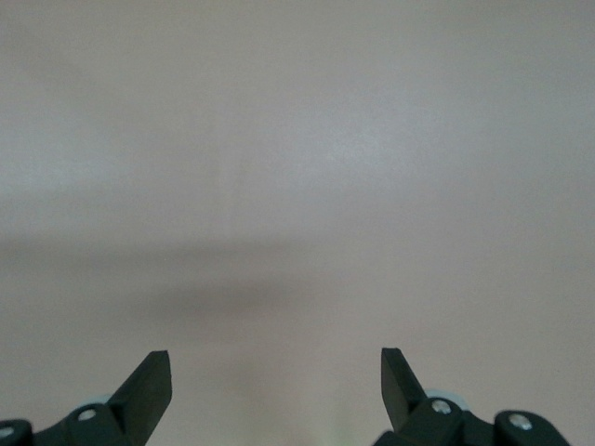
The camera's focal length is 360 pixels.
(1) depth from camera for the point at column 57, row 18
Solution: 61.7 cm
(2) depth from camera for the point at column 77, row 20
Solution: 61.7 cm
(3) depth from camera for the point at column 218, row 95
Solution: 62.8 cm
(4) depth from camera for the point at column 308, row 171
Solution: 64.2 cm
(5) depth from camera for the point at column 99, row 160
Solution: 64.4 cm
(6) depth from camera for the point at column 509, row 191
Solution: 63.9 cm
